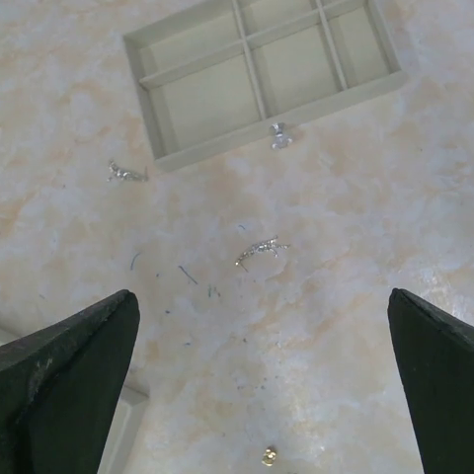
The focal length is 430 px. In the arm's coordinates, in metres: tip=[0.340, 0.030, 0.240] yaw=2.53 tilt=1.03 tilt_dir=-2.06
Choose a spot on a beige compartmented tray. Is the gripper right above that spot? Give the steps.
Beige compartmented tray: at (246, 64)
Spot straight below the gripper: (318, 303)
Gap right in the image ~ -0.064 m
Gap up in the image ~ 0.218 m
Image right, in the arm's axes = (cos(yaw), sin(yaw)) = (cos(2.53), sin(2.53)) = (-0.819, 0.574)
Image up, in the arm's axes = (-sin(yaw), cos(yaw)) = (-0.574, -0.819)
Move = gap right * image right + gap up * image up = -0.064 * (-0.819, 0.574) + 0.218 * (-0.574, -0.819) = (-0.073, -0.215) m
New position = tip + move = (0.340, 0.030) + (-0.073, -0.215) = (0.267, -0.185) m
Distance to move = sqrt((-0.073)**2 + (-0.215)**2) = 0.227 m
Lined up (within 0.02 m)? 0.227 >= 0.02, so no
